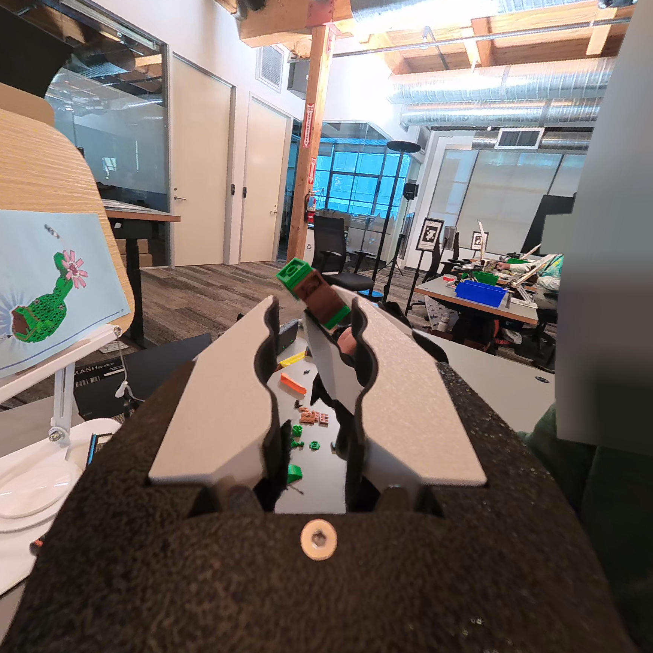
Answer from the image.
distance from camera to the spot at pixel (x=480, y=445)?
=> Around 0.2 feet
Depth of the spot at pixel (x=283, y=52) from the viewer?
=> Around 14.6 feet
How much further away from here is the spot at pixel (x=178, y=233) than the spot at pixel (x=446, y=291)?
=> Around 6.1 feet
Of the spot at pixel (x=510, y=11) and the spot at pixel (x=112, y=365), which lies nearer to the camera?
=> The spot at pixel (x=112, y=365)
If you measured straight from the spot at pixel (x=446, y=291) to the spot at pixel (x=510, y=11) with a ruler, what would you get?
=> Around 6.9 feet
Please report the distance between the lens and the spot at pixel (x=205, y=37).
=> Around 11.6 feet
